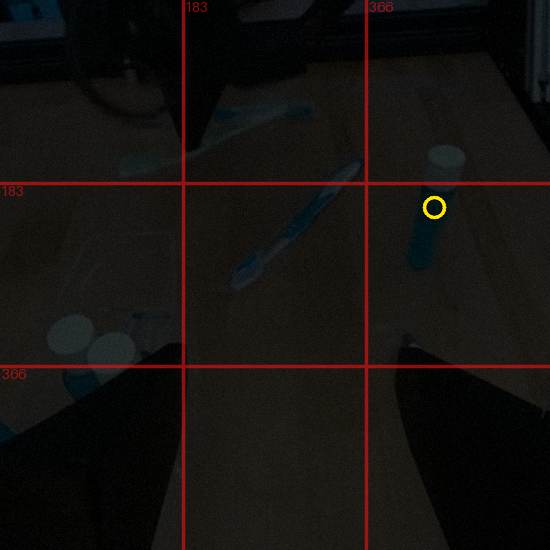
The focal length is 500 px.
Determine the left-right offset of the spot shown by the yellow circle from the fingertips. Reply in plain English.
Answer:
That's 11.3 cm to the right.
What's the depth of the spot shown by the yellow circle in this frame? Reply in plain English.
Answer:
Its depth is about 32.3 cm.
